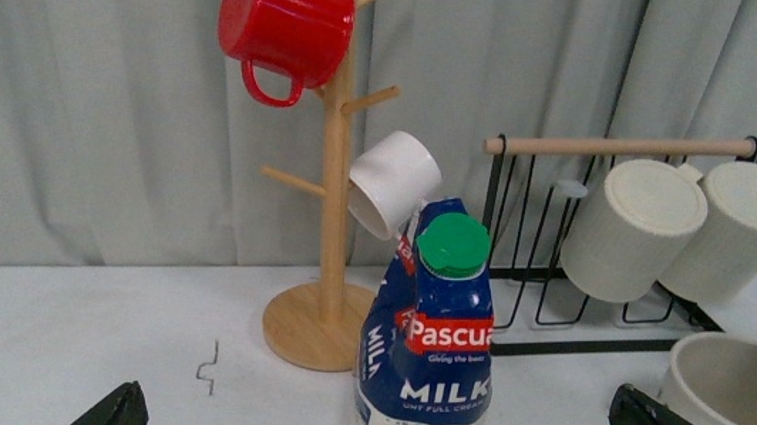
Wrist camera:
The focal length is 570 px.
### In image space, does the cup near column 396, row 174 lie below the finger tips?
no

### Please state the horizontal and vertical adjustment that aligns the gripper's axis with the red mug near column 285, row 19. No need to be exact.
3 cm left and 3 cm up

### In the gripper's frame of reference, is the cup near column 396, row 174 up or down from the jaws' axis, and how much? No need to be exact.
9 cm down

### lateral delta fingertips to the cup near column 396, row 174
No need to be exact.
6 cm right

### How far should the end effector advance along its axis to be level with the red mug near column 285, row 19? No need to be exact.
30 cm

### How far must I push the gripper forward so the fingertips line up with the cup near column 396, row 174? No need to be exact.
36 cm

